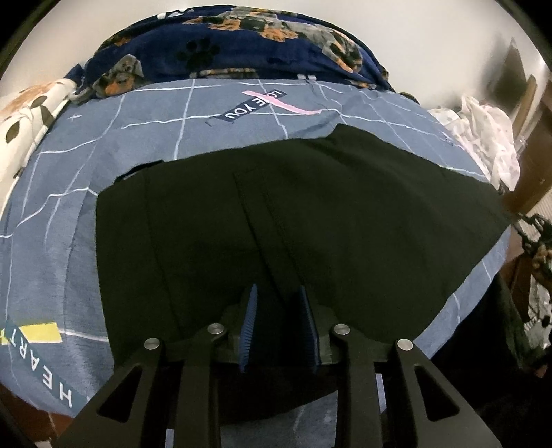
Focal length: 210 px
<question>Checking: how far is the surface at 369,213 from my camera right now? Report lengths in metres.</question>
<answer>0.163 meters.</answer>
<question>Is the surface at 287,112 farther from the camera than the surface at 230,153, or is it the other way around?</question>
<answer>The surface at 287,112.</answer>
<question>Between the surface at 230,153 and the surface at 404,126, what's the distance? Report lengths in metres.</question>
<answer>0.423 meters.</answer>
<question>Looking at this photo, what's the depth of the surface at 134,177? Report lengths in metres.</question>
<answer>0.133 meters.</answer>
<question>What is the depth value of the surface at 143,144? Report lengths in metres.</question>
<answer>0.190 meters.</answer>
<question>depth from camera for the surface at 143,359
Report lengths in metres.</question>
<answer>0.053 meters.</answer>
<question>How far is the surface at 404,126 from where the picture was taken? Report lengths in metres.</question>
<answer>0.369 meters.</answer>
